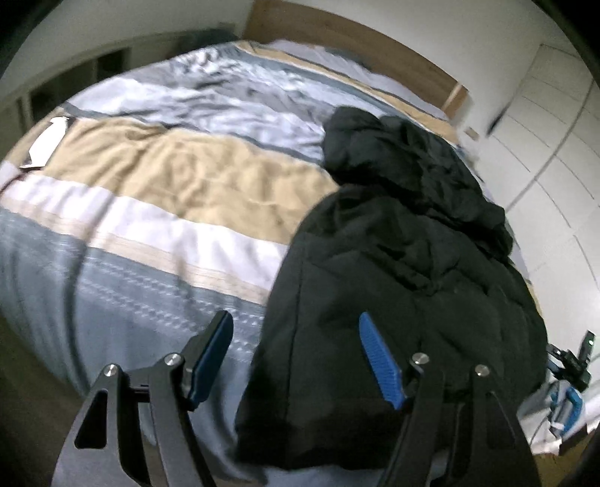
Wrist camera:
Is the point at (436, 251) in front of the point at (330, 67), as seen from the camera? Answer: Yep.
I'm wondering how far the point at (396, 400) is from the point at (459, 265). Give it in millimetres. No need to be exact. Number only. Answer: 242
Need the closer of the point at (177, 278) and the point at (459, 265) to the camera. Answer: point at (177, 278)
